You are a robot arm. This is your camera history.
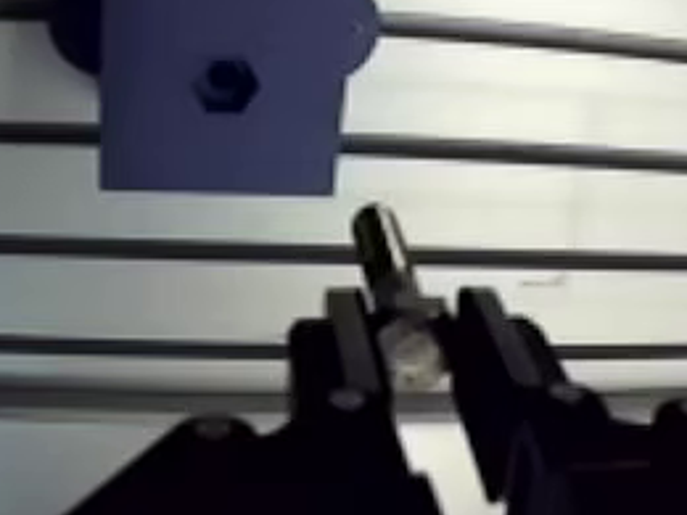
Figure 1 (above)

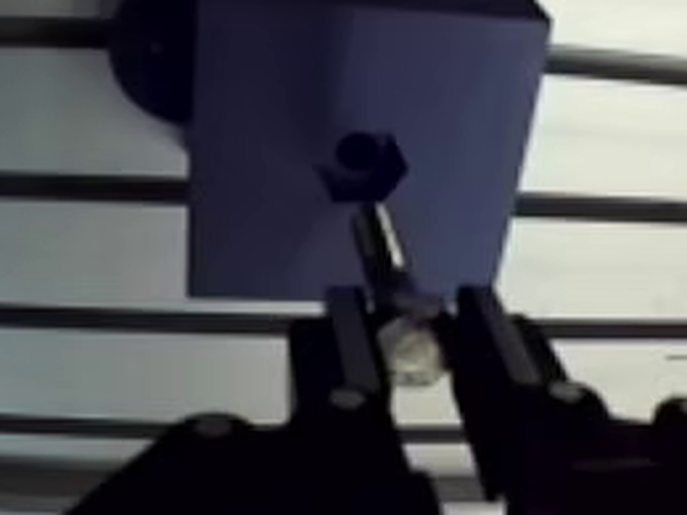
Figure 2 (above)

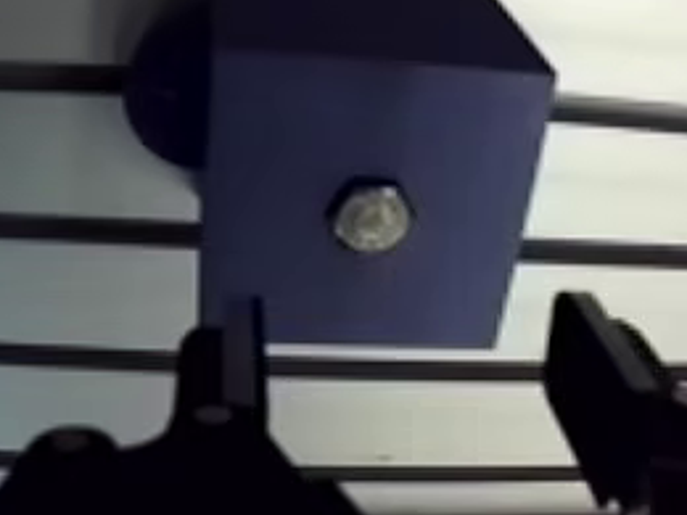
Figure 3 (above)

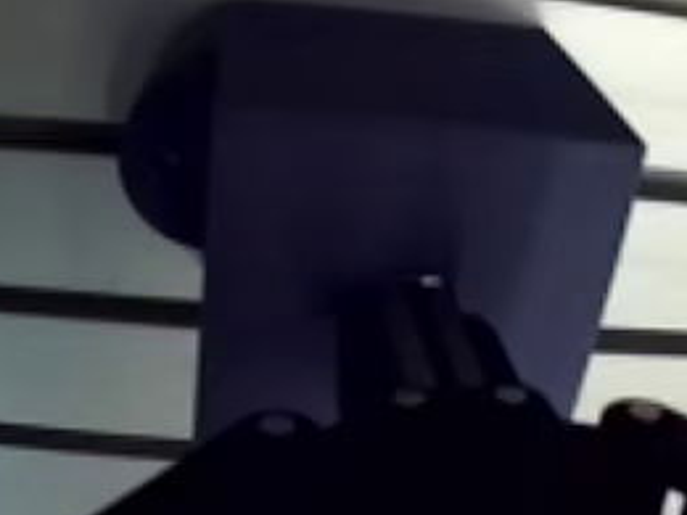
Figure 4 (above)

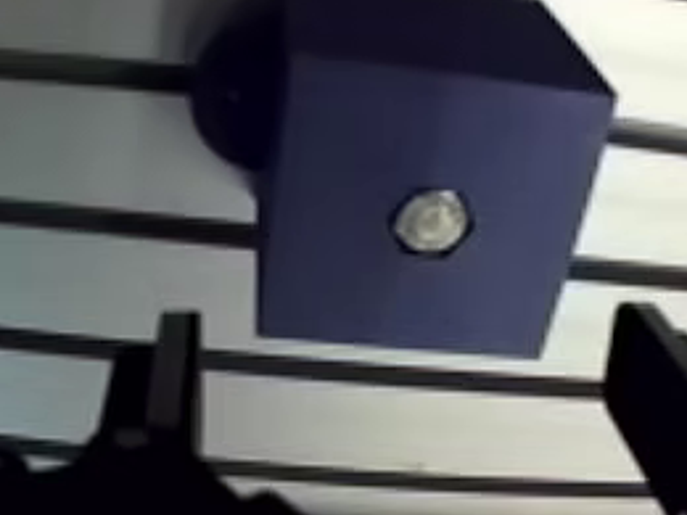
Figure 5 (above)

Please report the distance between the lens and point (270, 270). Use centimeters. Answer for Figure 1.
About 42.0 cm.
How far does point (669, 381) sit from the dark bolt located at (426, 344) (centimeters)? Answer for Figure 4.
About 16.2 cm.
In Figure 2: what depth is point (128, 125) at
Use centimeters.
About 28.6 cm.
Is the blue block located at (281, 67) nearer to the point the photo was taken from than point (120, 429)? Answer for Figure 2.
Yes.
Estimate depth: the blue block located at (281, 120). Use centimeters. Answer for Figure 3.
About 21.4 cm.
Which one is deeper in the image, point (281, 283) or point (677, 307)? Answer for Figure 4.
Point (677, 307).
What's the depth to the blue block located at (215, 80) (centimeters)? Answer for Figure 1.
About 30.6 cm.
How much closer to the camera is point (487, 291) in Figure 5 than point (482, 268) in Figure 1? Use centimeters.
18.8 cm.
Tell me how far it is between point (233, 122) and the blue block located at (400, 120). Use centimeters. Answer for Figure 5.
About 7.1 cm.
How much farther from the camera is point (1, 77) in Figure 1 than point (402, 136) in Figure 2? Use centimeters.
13.8 cm.
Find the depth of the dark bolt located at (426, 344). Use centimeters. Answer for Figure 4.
About 15.7 cm.
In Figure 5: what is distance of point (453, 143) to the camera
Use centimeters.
About 22.6 cm.
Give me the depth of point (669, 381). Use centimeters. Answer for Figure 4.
About 29.2 cm.
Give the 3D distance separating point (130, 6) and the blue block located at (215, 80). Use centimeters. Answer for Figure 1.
About 3.7 cm.
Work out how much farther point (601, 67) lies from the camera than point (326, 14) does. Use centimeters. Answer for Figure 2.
About 9.7 cm.
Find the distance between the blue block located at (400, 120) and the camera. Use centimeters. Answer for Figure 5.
About 22.2 cm.
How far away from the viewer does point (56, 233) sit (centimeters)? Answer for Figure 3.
About 30.6 cm.
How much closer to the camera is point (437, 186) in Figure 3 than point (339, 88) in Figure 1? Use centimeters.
8.0 cm.
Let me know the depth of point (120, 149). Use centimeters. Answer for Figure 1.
About 30.5 cm.
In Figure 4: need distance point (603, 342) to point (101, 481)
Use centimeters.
About 15.6 cm.
